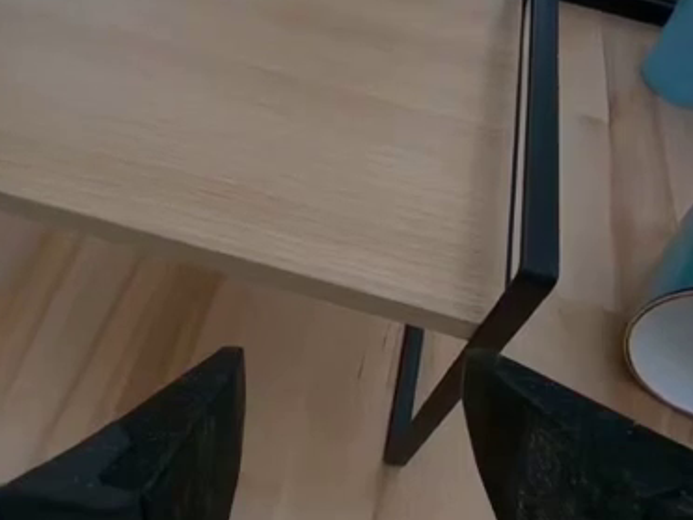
Euclidean distance the surface at (x=136, y=54) to the surface at (x=608, y=222) (metres): 0.343
Euclidean distance the surface at (x=351, y=49) to the surface at (x=490, y=273) (metres): 0.121
Euclidean distance the surface at (x=271, y=457) to the surface at (x=88, y=176) (metres): 0.173
nearest pick (the surface at (x=110, y=129), the surface at (x=351, y=49)): surface at (x=110, y=129)
depth reading for the surface at (x=608, y=222) (metres): 0.443
